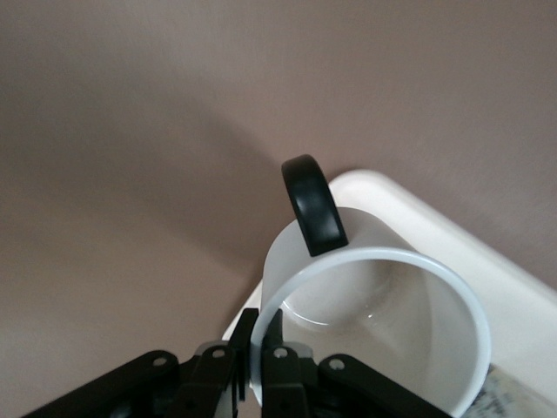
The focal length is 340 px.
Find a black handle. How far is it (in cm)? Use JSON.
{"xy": [312, 205], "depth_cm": 12.5}
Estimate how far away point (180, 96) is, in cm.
26.6
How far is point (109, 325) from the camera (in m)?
0.316
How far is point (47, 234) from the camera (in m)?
0.303
